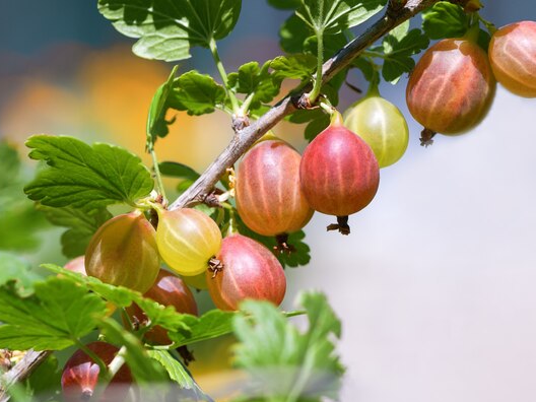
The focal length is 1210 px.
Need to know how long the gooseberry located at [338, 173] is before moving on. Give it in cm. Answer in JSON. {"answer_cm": 2.8}
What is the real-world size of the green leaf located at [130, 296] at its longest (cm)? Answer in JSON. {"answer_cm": 3.3}
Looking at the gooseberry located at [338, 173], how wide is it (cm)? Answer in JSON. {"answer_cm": 1.8}
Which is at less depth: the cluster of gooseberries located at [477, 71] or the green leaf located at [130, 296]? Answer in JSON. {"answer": "green leaf"}
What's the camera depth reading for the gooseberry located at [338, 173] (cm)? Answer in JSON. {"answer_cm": 27.1}
